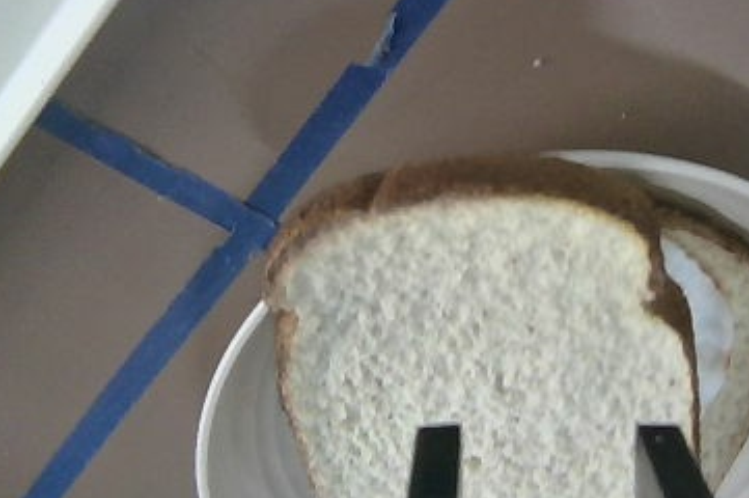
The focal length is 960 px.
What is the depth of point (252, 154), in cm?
24.9
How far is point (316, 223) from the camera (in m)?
0.213
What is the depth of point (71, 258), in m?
0.257
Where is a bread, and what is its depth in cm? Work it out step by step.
Location: (488, 293)
Edges: (280, 386), (692, 358)
Size in the image = √((692 − 280)² + (386 − 358)²) = 413 px
Actual size ≈ 9.8 cm
Depth = focal length × actual size / size in the image = 960 × 9.8 / 413 = 22.8 cm
